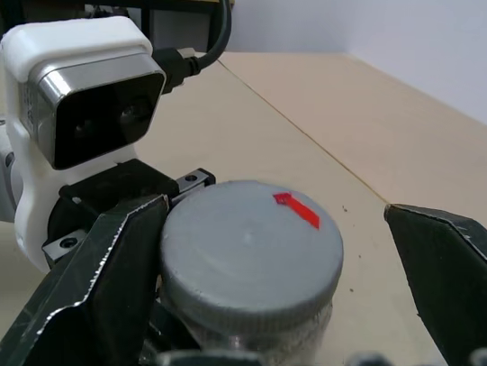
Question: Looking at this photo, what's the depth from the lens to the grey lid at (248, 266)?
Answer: 7.9 cm or so.

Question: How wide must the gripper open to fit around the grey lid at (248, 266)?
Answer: I'd estimate 4.4 cm.

